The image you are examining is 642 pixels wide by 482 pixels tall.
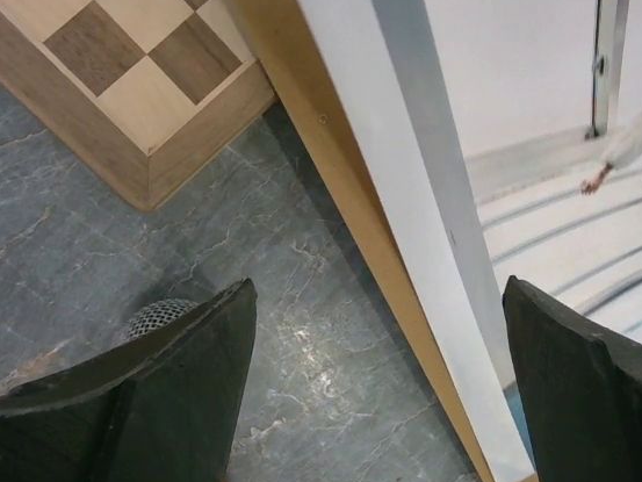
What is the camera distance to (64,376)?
0.09 metres

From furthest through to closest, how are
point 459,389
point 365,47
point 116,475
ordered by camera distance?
point 459,389, point 365,47, point 116,475

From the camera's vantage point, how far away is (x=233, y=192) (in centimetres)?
28.0

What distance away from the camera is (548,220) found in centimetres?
26.2

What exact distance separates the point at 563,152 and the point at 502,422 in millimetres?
176

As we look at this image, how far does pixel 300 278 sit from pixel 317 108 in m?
0.10

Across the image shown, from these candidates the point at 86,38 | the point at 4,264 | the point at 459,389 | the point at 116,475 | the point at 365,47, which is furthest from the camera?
the point at 459,389

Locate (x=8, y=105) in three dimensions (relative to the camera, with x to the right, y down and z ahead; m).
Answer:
(-0.149, -0.066, 0.262)

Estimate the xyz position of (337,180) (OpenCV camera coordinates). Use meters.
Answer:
(0.009, -0.031, 0.260)

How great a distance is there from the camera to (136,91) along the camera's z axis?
0.24m

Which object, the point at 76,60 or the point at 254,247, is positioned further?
the point at 254,247

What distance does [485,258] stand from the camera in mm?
273

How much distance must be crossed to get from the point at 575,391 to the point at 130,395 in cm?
7.7

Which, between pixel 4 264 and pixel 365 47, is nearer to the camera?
pixel 365 47

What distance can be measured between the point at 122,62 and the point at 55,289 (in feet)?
0.40

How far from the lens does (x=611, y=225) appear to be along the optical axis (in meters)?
0.27

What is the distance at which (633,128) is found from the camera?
22.0 centimetres

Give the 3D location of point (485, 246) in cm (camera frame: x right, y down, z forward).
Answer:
(9.1, 0.3, 26.9)

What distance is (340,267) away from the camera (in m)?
0.29

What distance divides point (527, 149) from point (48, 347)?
266mm

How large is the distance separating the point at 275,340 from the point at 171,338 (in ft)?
0.65

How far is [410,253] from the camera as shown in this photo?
26.6 cm

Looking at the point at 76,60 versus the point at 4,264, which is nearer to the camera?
the point at 76,60
